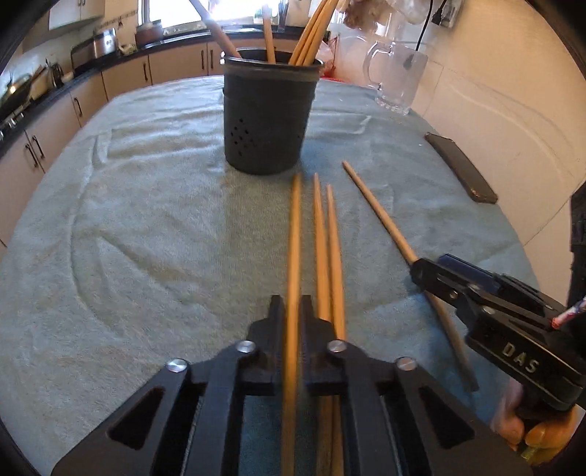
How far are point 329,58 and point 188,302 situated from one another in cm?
128.0

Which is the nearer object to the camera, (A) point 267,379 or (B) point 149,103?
(A) point 267,379

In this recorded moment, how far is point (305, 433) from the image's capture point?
3.51 inches

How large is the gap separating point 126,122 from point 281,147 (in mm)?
282

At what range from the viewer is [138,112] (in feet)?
0.856

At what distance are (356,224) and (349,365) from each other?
0.129 m

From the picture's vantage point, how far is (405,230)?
181mm

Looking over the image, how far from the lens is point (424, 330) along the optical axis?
13.1 cm

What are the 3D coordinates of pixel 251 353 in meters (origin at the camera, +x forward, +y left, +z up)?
(0.072, 0.014, -0.039)

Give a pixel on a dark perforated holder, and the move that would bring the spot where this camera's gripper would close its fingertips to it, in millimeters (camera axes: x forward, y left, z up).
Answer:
(269, 117), offset (17, 16, 129)

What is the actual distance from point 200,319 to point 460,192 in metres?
0.333

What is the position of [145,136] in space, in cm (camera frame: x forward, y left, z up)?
(21.9, 18.7, 13.7)

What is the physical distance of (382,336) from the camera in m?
0.127

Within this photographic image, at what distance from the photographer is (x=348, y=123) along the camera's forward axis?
286mm

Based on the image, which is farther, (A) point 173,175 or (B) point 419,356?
(A) point 173,175

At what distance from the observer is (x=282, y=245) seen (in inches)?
6.15

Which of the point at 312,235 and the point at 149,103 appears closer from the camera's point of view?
the point at 312,235

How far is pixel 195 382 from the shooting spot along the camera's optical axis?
0.060 metres
